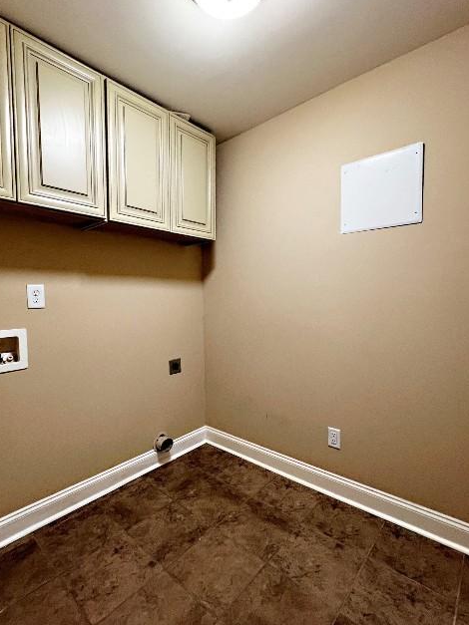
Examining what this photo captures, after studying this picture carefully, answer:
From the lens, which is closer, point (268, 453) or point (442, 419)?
point (442, 419)

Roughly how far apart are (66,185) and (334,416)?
1.97 m

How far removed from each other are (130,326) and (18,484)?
104 cm

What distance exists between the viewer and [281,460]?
2095 millimetres

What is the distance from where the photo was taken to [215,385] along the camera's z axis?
8.18 ft

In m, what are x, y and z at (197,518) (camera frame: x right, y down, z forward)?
(-0.21, 1.15, 1.64)

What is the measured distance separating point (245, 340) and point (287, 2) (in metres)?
1.82

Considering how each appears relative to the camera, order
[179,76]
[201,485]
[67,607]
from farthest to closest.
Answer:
1. [201,485]
2. [179,76]
3. [67,607]

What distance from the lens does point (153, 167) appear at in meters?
1.80

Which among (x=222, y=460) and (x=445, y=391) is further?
(x=222, y=460)

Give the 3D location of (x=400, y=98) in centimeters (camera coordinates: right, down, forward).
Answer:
(84, -110, 160)

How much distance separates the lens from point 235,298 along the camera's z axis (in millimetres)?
2312

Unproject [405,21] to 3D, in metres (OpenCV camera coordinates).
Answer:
(0.76, -1.30, 1.39)

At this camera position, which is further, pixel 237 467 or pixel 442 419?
pixel 237 467

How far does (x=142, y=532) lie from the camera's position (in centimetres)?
153

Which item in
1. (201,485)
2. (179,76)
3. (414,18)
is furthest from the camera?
(201,485)

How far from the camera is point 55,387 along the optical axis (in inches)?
64.2

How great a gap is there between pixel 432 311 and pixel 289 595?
142 centimetres

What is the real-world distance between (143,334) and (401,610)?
186 cm

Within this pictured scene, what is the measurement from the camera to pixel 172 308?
2.28 m

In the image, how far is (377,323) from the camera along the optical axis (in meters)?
1.71

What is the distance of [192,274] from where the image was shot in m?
2.44

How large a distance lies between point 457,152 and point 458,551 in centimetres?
188
